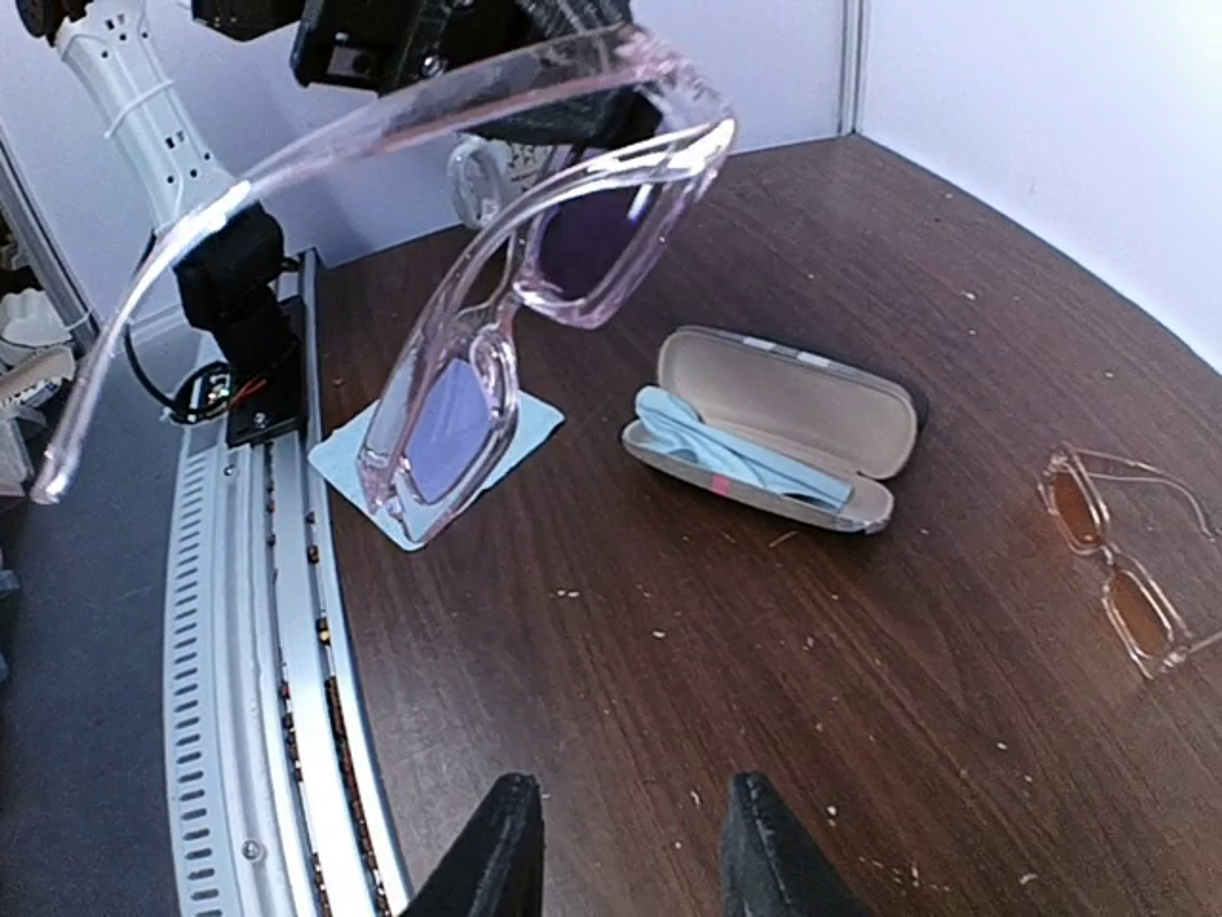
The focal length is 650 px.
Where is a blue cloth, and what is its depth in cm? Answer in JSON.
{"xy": [673, 421], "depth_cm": 37.6}
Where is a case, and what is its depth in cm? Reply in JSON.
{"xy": [837, 419], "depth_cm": 34.9}
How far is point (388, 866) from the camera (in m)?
0.240
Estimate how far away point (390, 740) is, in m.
0.285
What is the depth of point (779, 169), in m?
0.682
